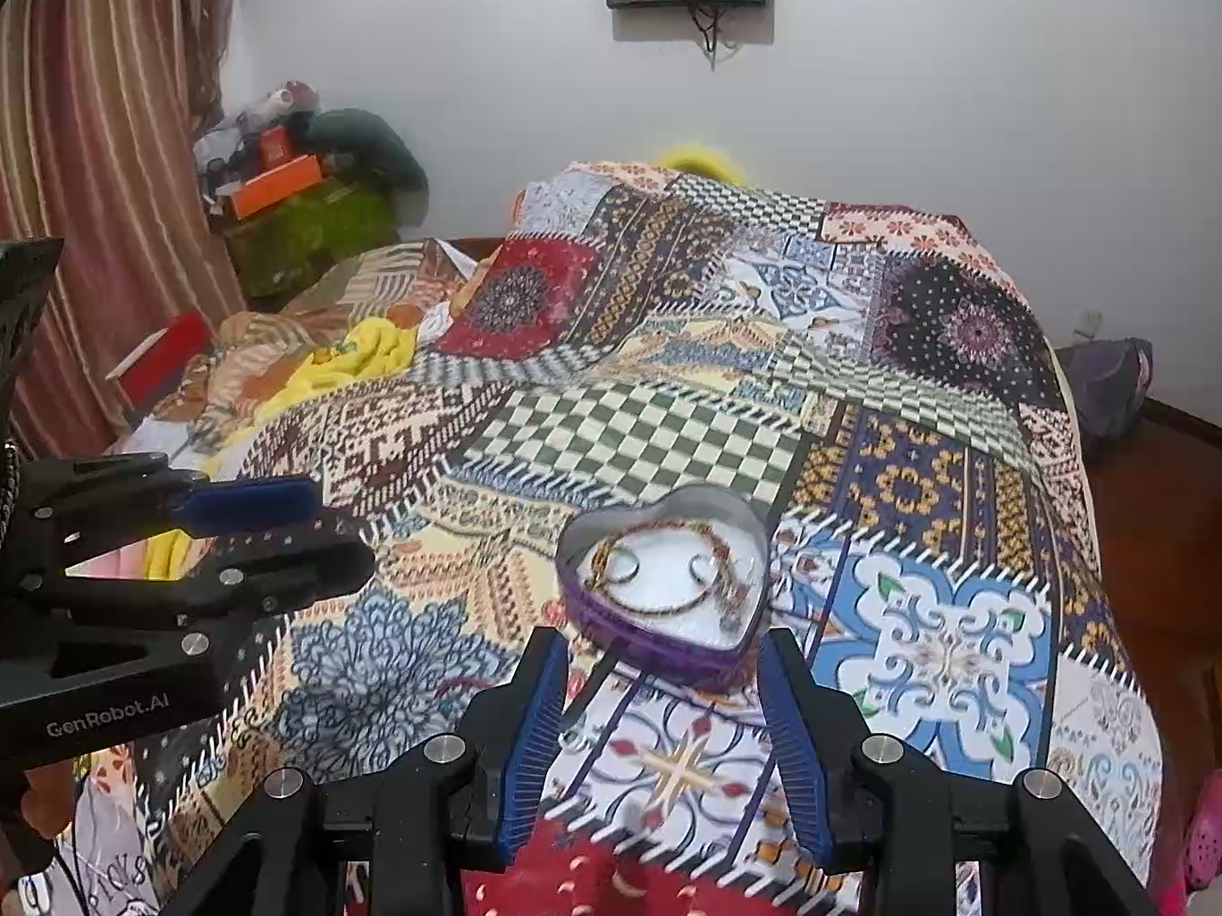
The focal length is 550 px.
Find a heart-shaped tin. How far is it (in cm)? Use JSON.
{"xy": [655, 645], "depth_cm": 22.3}
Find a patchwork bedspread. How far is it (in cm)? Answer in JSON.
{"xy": [695, 327], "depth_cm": 57.0}
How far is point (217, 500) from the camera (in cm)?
14.3
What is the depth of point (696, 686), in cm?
23.6
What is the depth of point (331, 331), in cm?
91.3
